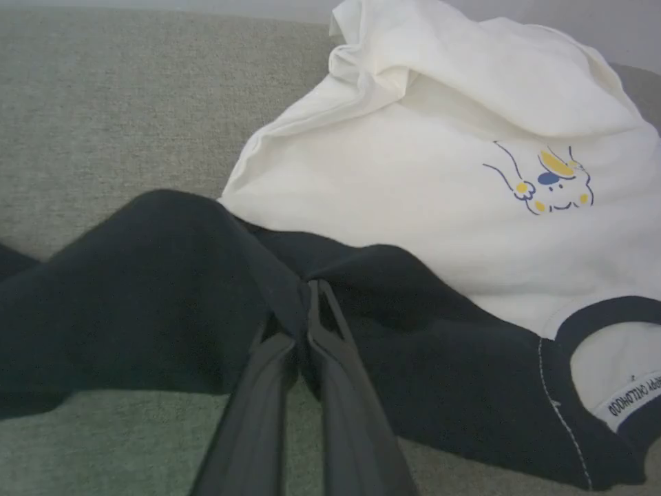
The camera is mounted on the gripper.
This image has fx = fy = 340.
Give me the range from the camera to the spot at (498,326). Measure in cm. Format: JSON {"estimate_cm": 17.1}
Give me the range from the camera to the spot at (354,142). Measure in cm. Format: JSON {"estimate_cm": 19.4}
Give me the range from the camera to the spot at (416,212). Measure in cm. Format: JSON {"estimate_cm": 18.3}
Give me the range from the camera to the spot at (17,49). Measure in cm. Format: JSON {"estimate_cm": 19.1}
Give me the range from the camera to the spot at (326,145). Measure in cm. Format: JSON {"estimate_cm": 19.1}
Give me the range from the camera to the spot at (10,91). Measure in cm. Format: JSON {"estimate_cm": 17.3}
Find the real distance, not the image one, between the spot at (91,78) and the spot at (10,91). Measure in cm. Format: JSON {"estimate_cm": 4.3}
